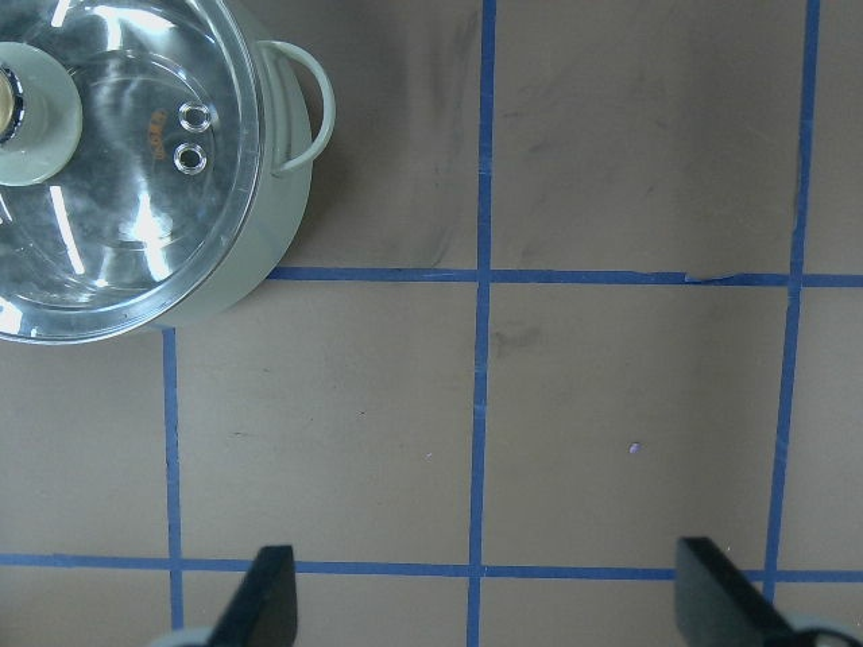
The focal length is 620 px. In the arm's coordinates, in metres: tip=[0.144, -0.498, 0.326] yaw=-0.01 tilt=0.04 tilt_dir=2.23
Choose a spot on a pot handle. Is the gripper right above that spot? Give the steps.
Pot handle: pixel (289, 50)
Spot straight below the gripper: (462, 372)
Error right in the picture ~ -0.094 m
Error up in the picture ~ 0.199 m
Picture right, in the arm's axes = (cos(yaw), sin(yaw)) = (cos(-0.01), sin(-0.01)) = (1.000, -0.010)
Picture up, in the arm's axes = (-sin(yaw), cos(yaw)) = (0.010, 1.000)
Move = error right * picture right + error up * picture up = -0.094 * (1.000, -0.010) + 0.199 * (0.010, 1.000) = (-0.092, 0.200) m
Target = tip + move = (0.144, -0.498) + (-0.092, 0.200) = (0.052, -0.298) m
Distance to move = sqrt((-0.092)**2 + 0.200**2) = 0.220 m
Lined up (within 0.02 m)? 0.220 >= 0.02, so no
